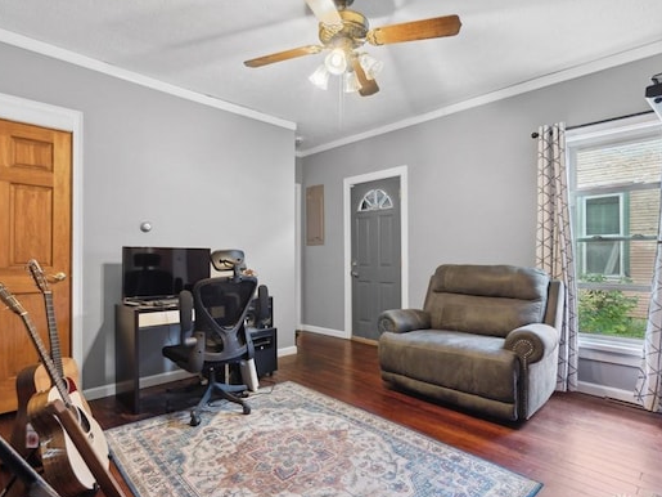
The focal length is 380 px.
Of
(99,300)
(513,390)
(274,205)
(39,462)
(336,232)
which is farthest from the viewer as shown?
(336,232)

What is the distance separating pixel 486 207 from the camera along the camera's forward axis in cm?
380

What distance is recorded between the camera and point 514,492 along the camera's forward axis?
1.76 m

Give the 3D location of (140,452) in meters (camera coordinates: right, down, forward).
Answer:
(-1.08, 1.16, 2.15)

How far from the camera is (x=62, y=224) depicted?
2.94 meters

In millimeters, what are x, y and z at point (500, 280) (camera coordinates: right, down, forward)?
(1456, 272, 3236)

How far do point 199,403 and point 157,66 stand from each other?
2.72m

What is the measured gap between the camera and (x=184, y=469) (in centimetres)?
198

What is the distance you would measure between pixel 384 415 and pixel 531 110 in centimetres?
297

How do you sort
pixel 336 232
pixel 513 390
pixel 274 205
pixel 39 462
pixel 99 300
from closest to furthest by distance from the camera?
pixel 39 462 → pixel 513 390 → pixel 99 300 → pixel 274 205 → pixel 336 232

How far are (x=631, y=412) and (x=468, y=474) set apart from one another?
5.43 ft

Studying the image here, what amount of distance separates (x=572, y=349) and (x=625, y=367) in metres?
0.36

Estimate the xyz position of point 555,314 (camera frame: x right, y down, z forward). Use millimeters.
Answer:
(1748, 516, 2924)

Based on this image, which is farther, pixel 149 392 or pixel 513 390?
pixel 149 392

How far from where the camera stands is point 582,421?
2.55 meters

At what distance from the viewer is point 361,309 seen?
16.4 feet

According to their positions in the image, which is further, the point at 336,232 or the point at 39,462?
the point at 336,232

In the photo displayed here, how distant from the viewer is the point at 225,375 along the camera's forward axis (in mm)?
3221

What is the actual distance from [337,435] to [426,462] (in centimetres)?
56

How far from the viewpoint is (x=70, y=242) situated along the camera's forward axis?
2970 millimetres

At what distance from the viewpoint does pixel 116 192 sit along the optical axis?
10.5 ft

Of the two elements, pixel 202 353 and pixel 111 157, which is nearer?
pixel 202 353

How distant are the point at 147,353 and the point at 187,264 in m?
0.86
